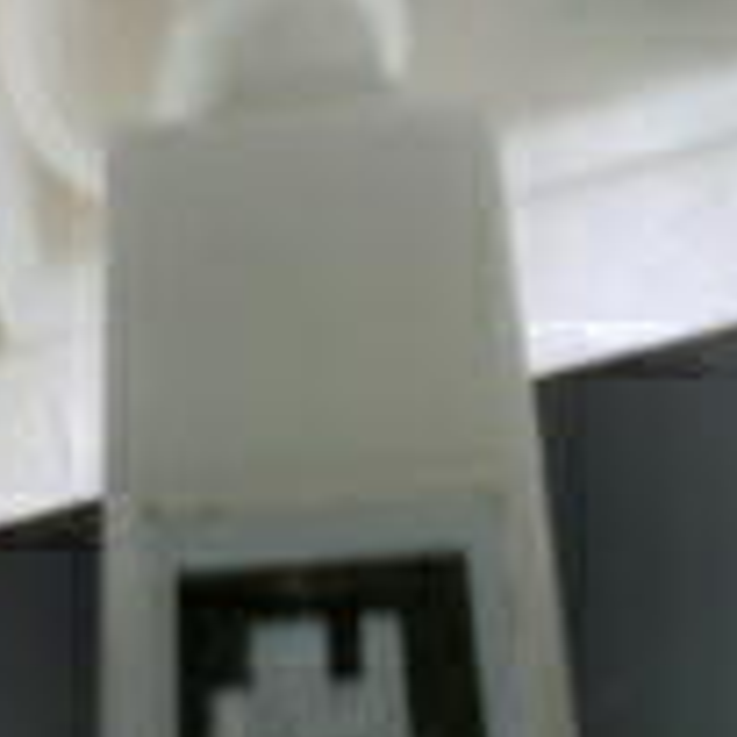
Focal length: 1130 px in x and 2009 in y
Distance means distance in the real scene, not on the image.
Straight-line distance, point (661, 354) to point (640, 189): 5.9 centimeters.
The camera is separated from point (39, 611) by 22.0 centimeters.
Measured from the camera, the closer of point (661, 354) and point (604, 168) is point (604, 168).
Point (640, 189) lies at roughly 14.6 centimeters from the camera.
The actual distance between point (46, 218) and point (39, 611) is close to 9.6 centimeters.
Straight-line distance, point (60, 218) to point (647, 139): 7.3 centimeters.
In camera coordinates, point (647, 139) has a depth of 14.3 centimeters.
